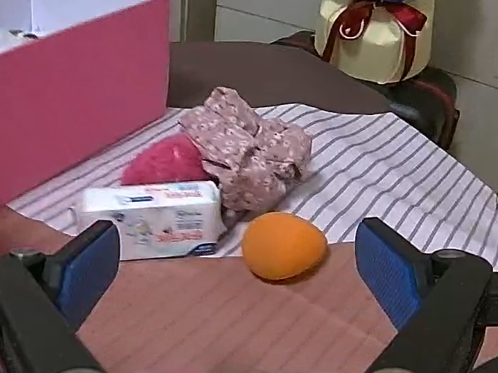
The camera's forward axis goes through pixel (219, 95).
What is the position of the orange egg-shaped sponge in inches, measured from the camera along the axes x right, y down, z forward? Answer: (1.1, 3.0, 11.6)
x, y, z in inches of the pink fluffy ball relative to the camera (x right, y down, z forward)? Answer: (-1.4, 1.2, 12.7)
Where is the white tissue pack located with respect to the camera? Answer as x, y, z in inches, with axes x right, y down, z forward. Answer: (-1.4, 2.5, 11.8)
